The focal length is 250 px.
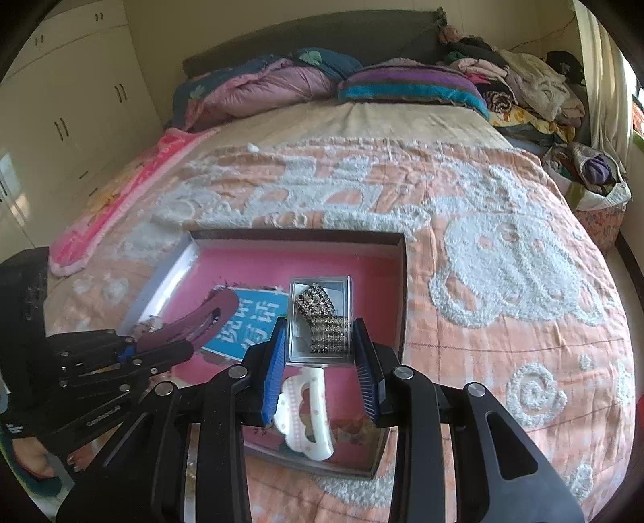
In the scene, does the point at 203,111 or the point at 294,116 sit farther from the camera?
the point at 203,111

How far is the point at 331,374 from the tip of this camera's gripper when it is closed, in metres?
0.088

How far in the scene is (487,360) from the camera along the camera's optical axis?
17.1 cm

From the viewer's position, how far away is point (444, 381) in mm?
170

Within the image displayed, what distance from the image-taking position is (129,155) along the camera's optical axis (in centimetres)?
178.6

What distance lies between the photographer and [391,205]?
13.58 inches

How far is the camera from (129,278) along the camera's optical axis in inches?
13.29

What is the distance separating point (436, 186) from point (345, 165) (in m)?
0.182

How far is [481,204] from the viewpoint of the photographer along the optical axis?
1.043 feet

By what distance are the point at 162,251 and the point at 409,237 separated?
39.5 cm

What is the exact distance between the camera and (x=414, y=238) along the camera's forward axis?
288mm

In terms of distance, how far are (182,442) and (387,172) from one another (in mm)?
453

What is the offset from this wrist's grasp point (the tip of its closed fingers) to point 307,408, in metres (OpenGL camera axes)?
(-0.010, -0.067, -0.026)

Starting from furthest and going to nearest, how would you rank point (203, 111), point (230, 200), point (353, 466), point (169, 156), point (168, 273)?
point (203, 111)
point (169, 156)
point (230, 200)
point (168, 273)
point (353, 466)

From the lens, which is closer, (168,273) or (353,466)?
(353,466)

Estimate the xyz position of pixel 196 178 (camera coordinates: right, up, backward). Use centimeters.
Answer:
(-31.7, 22.1, -55.0)

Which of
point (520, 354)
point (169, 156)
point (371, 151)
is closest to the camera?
point (520, 354)

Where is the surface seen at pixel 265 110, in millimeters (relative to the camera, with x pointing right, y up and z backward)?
(-267, 754, -1026)

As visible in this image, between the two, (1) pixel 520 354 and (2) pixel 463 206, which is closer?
(1) pixel 520 354

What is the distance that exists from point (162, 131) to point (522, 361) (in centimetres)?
323.1

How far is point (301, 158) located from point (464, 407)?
1.711 feet

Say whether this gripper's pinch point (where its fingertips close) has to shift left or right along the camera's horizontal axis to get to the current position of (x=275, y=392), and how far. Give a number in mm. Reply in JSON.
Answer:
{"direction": "left", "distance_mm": 17}

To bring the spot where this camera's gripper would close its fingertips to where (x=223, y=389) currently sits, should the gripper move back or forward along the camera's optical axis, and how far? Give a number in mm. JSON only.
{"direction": "back", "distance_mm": 62}

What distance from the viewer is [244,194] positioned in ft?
1.439

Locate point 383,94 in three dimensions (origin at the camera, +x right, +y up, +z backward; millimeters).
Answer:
(250, 671, -788)

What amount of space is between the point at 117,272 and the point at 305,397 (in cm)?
43.8

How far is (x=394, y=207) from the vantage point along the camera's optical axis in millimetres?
341
